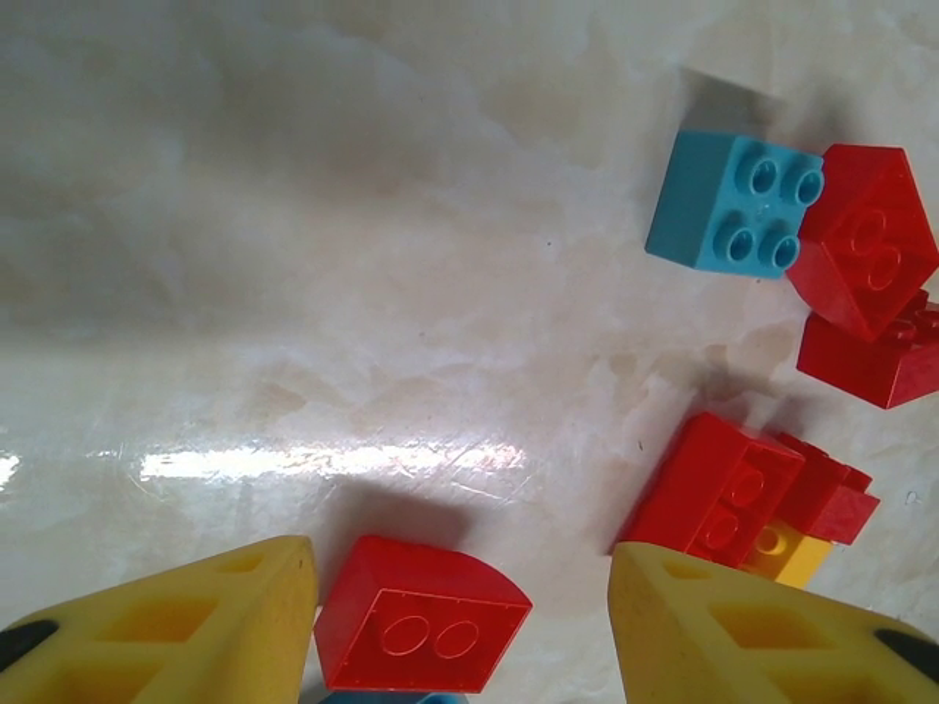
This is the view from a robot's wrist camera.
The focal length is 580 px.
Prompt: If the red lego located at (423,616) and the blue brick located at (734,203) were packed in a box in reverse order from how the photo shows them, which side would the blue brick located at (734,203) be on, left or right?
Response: Left.

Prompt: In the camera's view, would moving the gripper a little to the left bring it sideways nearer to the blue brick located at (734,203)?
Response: No.

